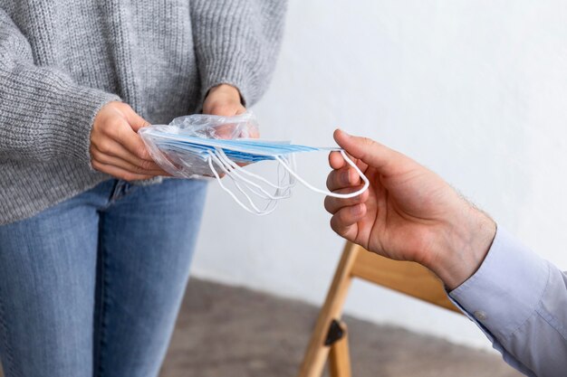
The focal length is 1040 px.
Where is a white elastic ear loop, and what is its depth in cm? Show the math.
Position in the image: (326, 191)
Endpoints: (275, 157), (369, 185)
Size in the image = √((369 - 275)² + (185 - 157)²) = 98 px
True size ≈ 8.2 cm
Distance from the camera = focal length × true size / size in the image = 1040 × 8.2 / 98 = 87.0 cm
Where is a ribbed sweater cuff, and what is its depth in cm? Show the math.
Position in the image: (77, 119)
Endpoints: (66, 156), (87, 88)
Size in the image = √((87 - 66)² + (156 - 88)²) = 71 px
True size ≈ 6.8 cm
Distance from the camera = focal length × true size / size in the image = 1040 × 6.8 / 71 = 99.6 cm
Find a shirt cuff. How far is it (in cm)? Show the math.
Position in the image: (504, 287)
Endpoints: (481, 325), (526, 248)
Size in the image = √((526 - 481)² + (325 - 248)²) = 89 px
True size ≈ 8.3 cm
Distance from the camera = focal length × true size / size in the image = 1040 × 8.3 / 89 = 97.0 cm
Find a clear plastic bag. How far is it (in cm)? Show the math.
Position in the image: (194, 129)
Endpoints: (149, 153), (256, 121)
Size in the image = √((256 - 149)² + (153 - 121)²) = 112 px
True size ≈ 10.4 cm
Distance from the camera = focal length × true size / size in the image = 1040 × 10.4 / 112 = 96.6 cm
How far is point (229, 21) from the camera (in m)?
1.147
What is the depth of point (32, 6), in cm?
103.7
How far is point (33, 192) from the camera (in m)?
1.075
